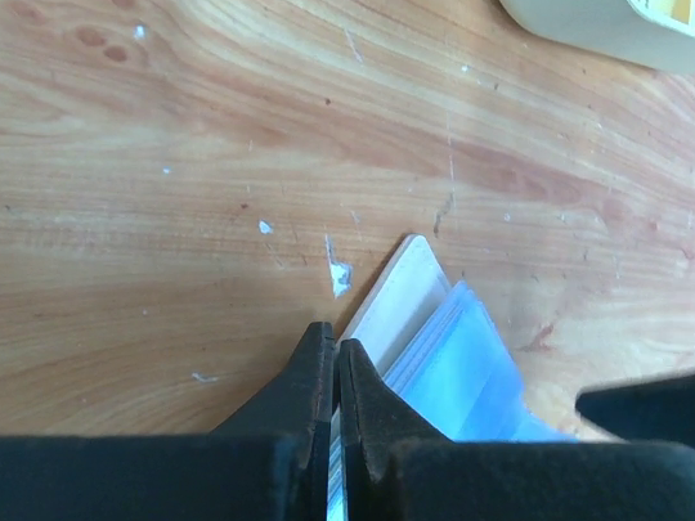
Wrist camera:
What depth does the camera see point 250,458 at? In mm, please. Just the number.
34
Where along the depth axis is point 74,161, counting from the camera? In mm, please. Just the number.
110
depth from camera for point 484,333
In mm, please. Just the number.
195
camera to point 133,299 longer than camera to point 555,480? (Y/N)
Y
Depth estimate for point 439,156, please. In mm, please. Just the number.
178
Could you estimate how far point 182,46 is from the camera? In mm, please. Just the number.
121
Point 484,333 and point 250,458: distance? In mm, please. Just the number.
170
